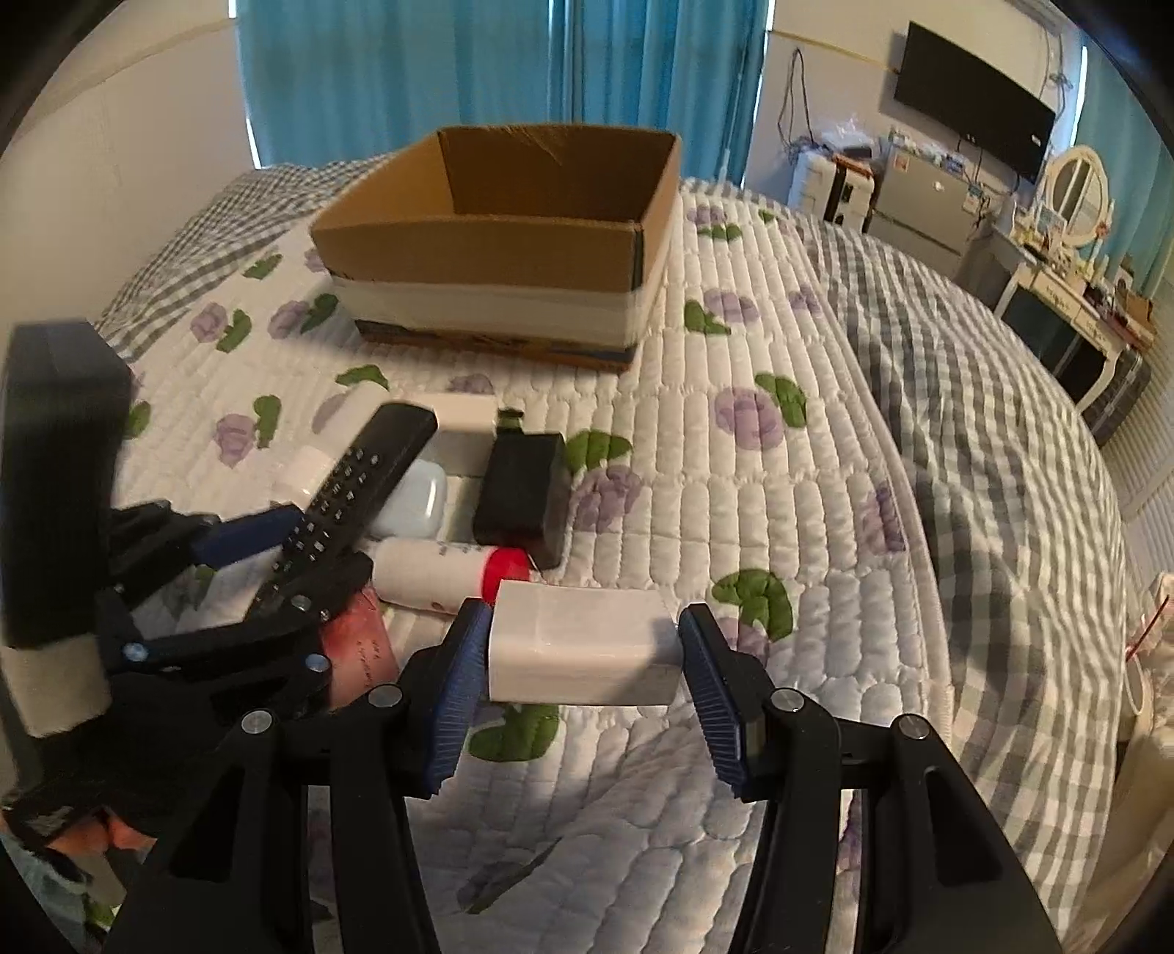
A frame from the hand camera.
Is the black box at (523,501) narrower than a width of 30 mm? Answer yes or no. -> No.
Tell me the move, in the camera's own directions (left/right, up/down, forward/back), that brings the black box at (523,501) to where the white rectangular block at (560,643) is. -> 24 mm right, 32 mm down, 111 mm back.
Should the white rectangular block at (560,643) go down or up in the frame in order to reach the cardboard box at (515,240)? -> Up.
